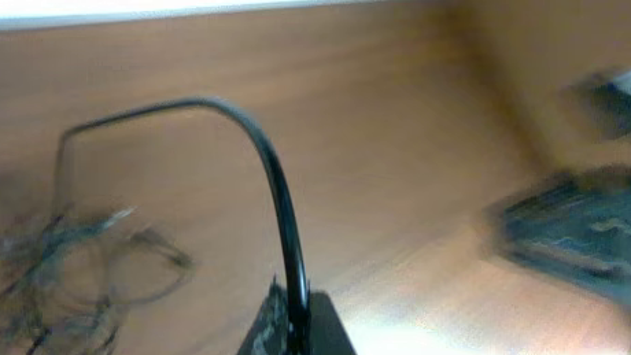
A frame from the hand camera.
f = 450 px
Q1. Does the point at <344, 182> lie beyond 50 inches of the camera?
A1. no

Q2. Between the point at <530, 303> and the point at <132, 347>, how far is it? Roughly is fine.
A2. Around 25 inches.

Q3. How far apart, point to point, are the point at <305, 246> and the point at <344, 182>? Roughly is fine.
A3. Roughly 5 inches in a straight line.

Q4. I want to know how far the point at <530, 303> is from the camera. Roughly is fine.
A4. Roughly 30 inches.

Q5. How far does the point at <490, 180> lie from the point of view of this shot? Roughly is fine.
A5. 33 inches or so.

